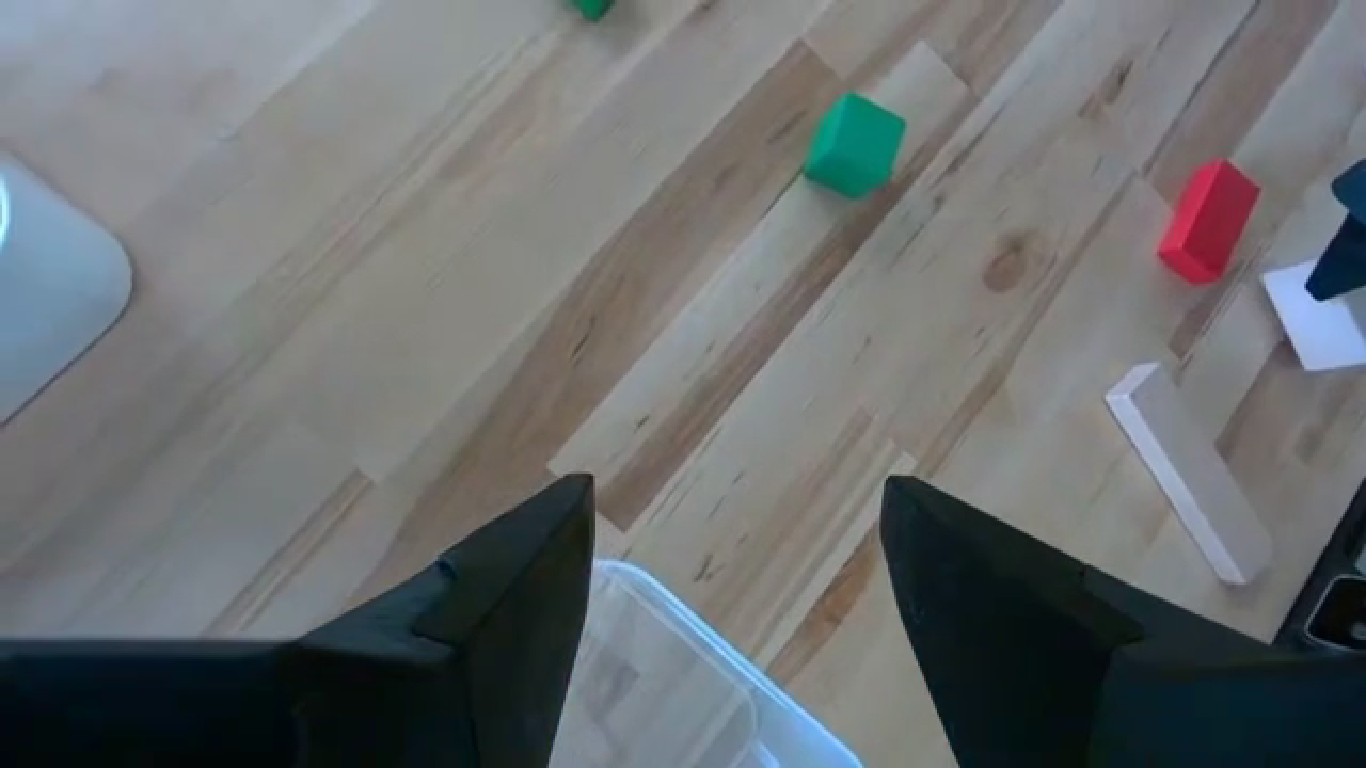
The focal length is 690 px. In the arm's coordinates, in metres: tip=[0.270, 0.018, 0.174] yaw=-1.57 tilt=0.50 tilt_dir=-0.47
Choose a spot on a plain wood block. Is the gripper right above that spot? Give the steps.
Plain wood block: pixel (1187, 468)
Where the gripper would land: (605, 478)
Gap right in the picture ~ 0.296 m
Gap up in the picture ~ 0.002 m
Picture right, in the arm's axes = (cos(yaw), sin(yaw)) = (cos(-1.57), sin(-1.57)) = (0.001, -1.000)
Picture up, in the arm's axes = (-sin(yaw), cos(yaw)) = (1.000, 0.001)
Move = gap right * picture right + gap up * picture up = 0.296 * (0.001, -1.000) + 0.002 * (1.000, 0.001) = (0.002, -0.296) m
Target = tip + move = (0.270, 0.018) + (0.002, -0.296) = (0.272, -0.278) m
Distance to move = sqrt(0.002**2 + (-0.296)**2) = 0.296 m
Lined up (within 0.02 m)? 0.296 >= 0.02, so no
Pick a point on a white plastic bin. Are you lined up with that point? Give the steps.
White plastic bin: pixel (671, 705)
Where the gripper would land: (605, 478)
Gap right in the picture ~ 0.029 m
Gap up in the picture ~ -0.097 m
Picture right, in the arm's axes = (cos(yaw), sin(yaw)) = (cos(-1.57), sin(-1.57)) = (0.001, -1.000)
Picture up, in the arm's axes = (-sin(yaw), cos(yaw)) = (1.000, 0.001)
Move = gap right * picture right + gap up * picture up = 0.029 * (0.001, -1.000) + (-0.097) * (1.000, 0.001) = (-0.097, -0.029) m
Target = tip + move = (0.270, 0.018) + (-0.097, -0.029) = (0.173, -0.011) m
Distance to move = sqrt((-0.097)**2 + (-0.029)**2) = 0.101 m
Lined up (within 0.02 m)? 0.101 >= 0.02, so no
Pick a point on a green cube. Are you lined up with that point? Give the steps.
Green cube: pixel (850, 158)
Where the gripper would land: (605, 478)
Gap right in the picture ~ 0.101 m
Gap up in the picture ~ 0.138 m
Picture right, in the arm's axes = (cos(yaw), sin(yaw)) = (cos(-1.57), sin(-1.57)) = (0.001, -1.000)
Picture up, in the arm's axes = (-sin(yaw), cos(yaw)) = (1.000, 0.001)
Move = gap right * picture right + gap up * picture up = 0.101 * (0.001, -1.000) + 0.138 * (1.000, 0.001) = (0.138, -0.101) m
Target = tip + move = (0.270, 0.018) + (0.138, -0.101) = (0.408, -0.083) m
Distance to move = sqrt(0.138**2 + (-0.101)**2) = 0.171 m
Lined up (within 0.02 m)? 0.171 >= 0.02, so no
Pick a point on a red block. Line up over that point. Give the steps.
Red block: pixel (1221, 193)
Where the gripper would land: (605, 478)
Gap right in the picture ~ 0.324 m
Gap up in the picture ~ 0.148 m
Picture right, in the arm's axes = (cos(yaw), sin(yaw)) = (cos(-1.57), sin(-1.57)) = (0.001, -1.000)
Picture up, in the arm's axes = (-sin(yaw), cos(yaw)) = (1.000, 0.001)
Move = gap right * picture right + gap up * picture up = 0.324 * (0.001, -1.000) + 0.148 * (1.000, 0.001) = (0.148, -0.324) m
Target = tip + move = (0.270, 0.018) + (0.148, -0.324) = (0.418, -0.306) m
Distance to move = sqrt(0.148**2 + (-0.324)**2) = 0.356 m
Lined up to begin with (within 0.02 m)? 0.356 >= 0.02, so no
